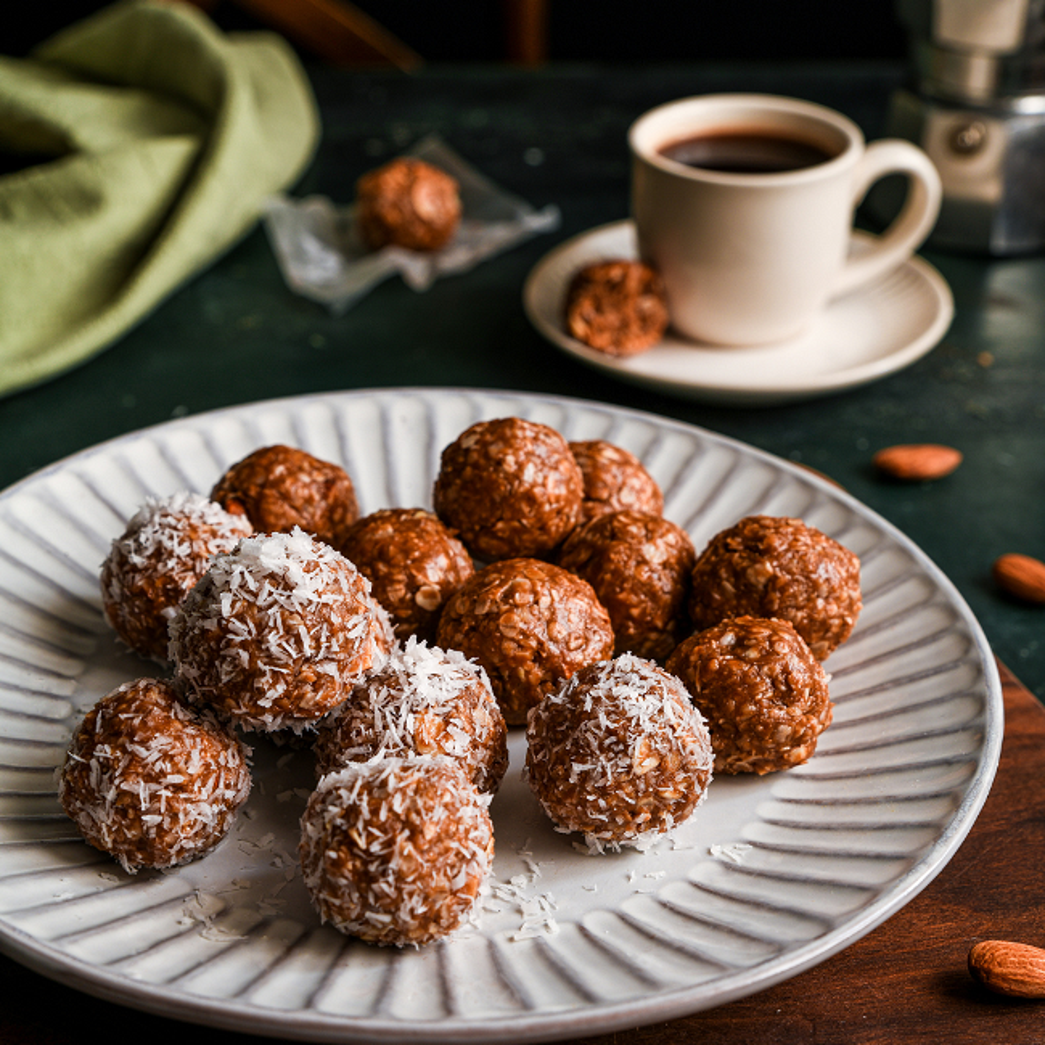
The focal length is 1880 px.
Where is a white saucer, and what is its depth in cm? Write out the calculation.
Pixel: (761, 368)
Opposite edges: (529, 317), (938, 340)
Span in pixels = √((938 − 529)² + (340 − 317)²) = 410 px
True span ≈ 11.1 cm
Depth = focal length × true span / span in pixels = 1880 × 11.1 / 410 = 50.9 cm
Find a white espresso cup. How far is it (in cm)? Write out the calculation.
Pixel: (764, 211)
Opposite edges: (632, 214), (938, 208)
Span in pixels = √((938 − 632)² + (214 − 208)²) = 306 px
True span ≈ 8.2 cm
Depth = focal length × true span / span in pixels = 1880 × 8.2 / 306 = 50.4 cm
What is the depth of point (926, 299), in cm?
52.4
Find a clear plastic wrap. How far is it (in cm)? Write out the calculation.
Pixel: (357, 270)
Opposite edges: (277, 258), (557, 209)
Span in pixels = √((557 − 277)² + (258 − 209)²) = 284 px
True span ≈ 8.6 cm
Depth = focal length × true span / span in pixels = 1880 × 8.6 / 284 = 56.9 cm
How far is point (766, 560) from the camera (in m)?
0.379
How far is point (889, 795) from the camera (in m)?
0.360
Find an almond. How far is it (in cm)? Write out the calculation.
Pixel: (917, 460)
Opposite edges: (873, 462), (960, 460)
Span in pixels = √((960 − 873)² + (462 − 460)²) = 87 px
True span ≈ 2.2 cm
Depth = focal length × true span / span in pixels = 1880 × 2.2 / 87 = 47.5 cm
